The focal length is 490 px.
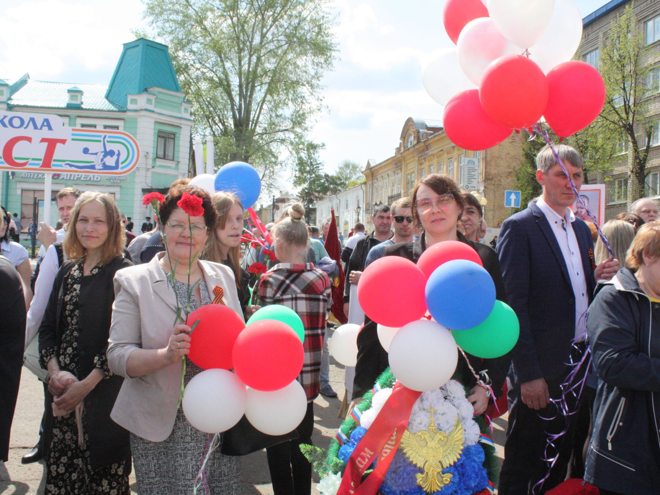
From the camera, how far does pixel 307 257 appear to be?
3.83 meters

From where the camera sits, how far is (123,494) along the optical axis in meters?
2.60

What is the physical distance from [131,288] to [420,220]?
139 cm

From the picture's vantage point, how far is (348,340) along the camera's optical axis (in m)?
2.60

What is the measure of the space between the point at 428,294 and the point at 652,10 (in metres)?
28.5

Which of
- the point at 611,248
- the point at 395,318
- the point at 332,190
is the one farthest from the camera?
the point at 332,190

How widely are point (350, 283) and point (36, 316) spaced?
7.47 feet

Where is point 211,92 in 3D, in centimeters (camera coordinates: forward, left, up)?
(2451, 587, 766)

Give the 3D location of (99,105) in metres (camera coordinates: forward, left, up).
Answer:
(23.61, 10.95, 6.75)

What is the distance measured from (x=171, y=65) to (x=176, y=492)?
24.7 metres

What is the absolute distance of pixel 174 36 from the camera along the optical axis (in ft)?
77.3

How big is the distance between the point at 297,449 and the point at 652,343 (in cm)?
195

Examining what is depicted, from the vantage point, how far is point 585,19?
1037 inches

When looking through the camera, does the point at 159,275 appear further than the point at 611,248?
No

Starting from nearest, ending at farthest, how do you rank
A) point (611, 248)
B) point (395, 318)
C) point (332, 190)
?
1. point (395, 318)
2. point (611, 248)
3. point (332, 190)

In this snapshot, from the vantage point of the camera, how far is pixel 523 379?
2.60 metres

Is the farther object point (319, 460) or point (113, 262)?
point (113, 262)

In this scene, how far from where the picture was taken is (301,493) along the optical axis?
2926 mm

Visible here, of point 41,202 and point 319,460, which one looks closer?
point 319,460

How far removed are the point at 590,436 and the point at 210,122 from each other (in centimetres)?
2508

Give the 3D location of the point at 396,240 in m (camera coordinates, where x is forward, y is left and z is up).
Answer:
(4.49, -0.61, 0.06)

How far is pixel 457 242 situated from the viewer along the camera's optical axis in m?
1.96

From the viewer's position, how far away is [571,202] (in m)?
2.83
